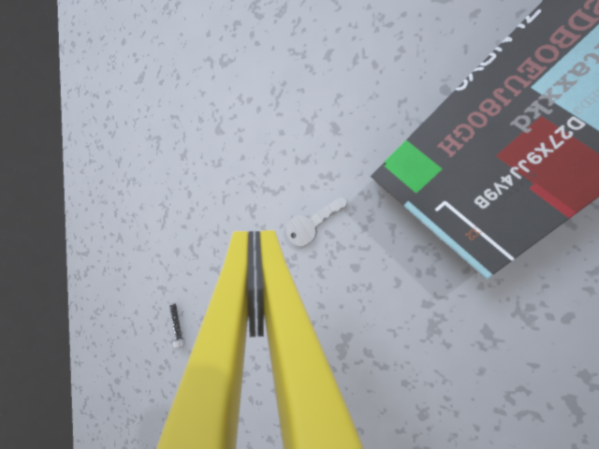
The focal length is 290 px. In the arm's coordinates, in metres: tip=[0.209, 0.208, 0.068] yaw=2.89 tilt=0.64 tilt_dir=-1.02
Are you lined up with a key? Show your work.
Key: at (310, 224)
Where the gripper would land if it went straight down: (296, 241)
Offset right in the picture ~ 0.009 m
Offset up in the picture ~ 0.012 m
Picture right, in the arm's axes = (cos(yaw), sin(yaw)) = (cos(2.89), sin(2.89)) = (-0.969, 0.249)
Picture up, in the arm's axes = (-sin(yaw), cos(yaw)) = (-0.249, -0.969)
Move = offset right * picture right + offset up * picture up = 0.009 * (-0.969, 0.249) + 0.012 * (-0.249, -0.969) = (-0.012, -0.009) m
Goal = tip + move = (0.209, 0.208) + (-0.012, -0.009) = (0.197, 0.199) m
Length of the move = sqrt((-0.012)**2 + (-0.009)**2) = 0.015 m
Lined up (within 0.02 m)? 0.015 < 0.02, so yes
